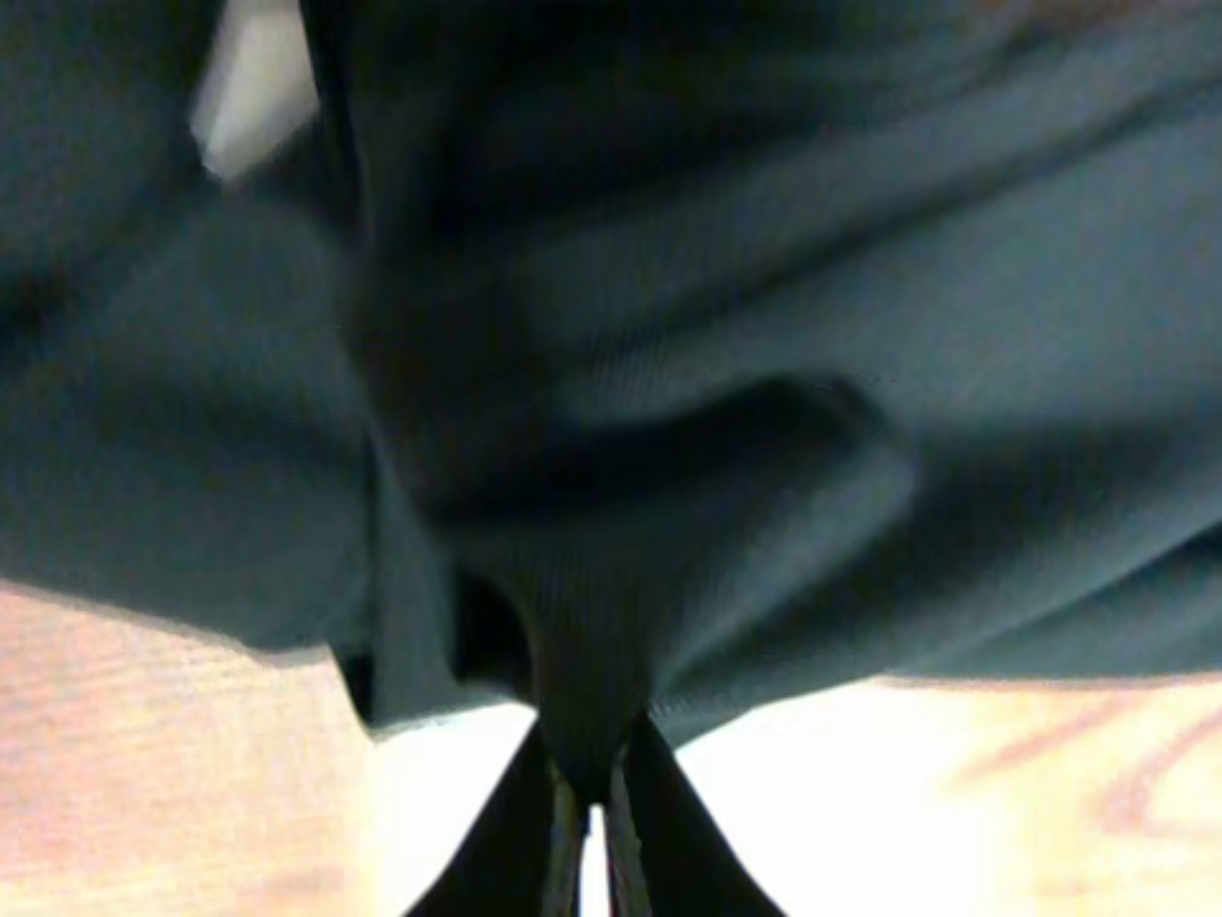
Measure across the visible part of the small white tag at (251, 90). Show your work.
Real size ≈ 1.7 cm
Edge pixels: (199, 90), (314, 90)
Apparent size = 314 - 199 = 115 px
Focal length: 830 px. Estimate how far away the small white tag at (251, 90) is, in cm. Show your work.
Distance from the camera = focal length · real size / apparent size = 830 · 1.7 / 115 = 12.3 cm
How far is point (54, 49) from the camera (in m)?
0.121
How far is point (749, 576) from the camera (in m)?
0.166
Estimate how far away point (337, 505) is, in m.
0.158
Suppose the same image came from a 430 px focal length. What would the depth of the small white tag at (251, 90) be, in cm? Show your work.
Distance from the camera = focal length · real size / apparent size = 430 · 1.7 / 115 = 6.4 cm
